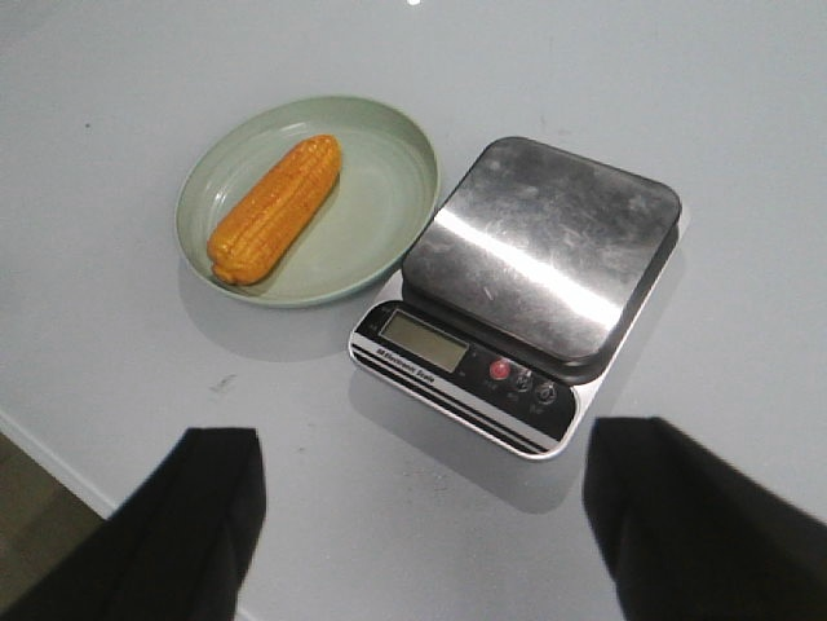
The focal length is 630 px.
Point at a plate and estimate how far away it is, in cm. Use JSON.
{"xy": [377, 210], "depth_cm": 47.1}
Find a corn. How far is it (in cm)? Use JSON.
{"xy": [253, 236], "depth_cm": 42.7}
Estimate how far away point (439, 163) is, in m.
0.454
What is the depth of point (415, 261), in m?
0.401
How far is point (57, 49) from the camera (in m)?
0.663
